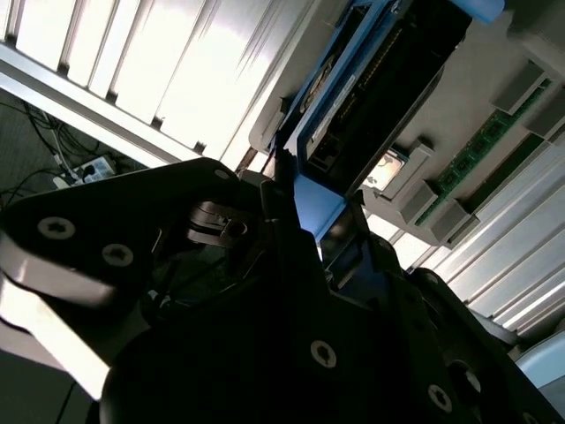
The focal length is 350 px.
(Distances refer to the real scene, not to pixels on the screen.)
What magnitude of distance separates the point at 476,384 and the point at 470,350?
0.038ft

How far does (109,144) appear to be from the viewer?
0.300 meters

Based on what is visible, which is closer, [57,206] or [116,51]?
[57,206]

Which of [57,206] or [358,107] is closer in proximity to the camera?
[57,206]

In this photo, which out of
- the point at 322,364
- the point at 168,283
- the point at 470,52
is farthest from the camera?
the point at 168,283

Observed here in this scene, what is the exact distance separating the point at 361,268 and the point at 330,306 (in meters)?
0.040

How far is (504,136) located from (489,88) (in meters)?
0.042

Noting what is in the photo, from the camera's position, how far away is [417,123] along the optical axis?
27.3 cm

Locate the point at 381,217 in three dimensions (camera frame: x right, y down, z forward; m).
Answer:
(0.092, 0.007, 0.318)

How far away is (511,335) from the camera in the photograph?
1.299ft

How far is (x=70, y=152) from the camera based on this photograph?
118.4 centimetres

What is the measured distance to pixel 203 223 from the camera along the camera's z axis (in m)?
0.104

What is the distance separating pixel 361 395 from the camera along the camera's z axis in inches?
2.57

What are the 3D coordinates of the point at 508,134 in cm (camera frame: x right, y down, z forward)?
(18.0, -6.0, 27.5)

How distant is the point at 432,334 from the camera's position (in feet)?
0.269

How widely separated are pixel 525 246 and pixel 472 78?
0.596 ft

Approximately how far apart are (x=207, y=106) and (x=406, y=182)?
0.574ft

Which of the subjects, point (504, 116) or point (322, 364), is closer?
point (322, 364)

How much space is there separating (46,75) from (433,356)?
32.4 cm

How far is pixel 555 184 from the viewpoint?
30.1 centimetres

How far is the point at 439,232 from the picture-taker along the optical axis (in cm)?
30.5

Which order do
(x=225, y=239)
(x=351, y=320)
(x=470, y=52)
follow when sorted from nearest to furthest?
(x=351, y=320)
(x=225, y=239)
(x=470, y=52)

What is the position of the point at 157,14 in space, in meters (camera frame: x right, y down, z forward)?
(-0.089, -0.141, 0.249)
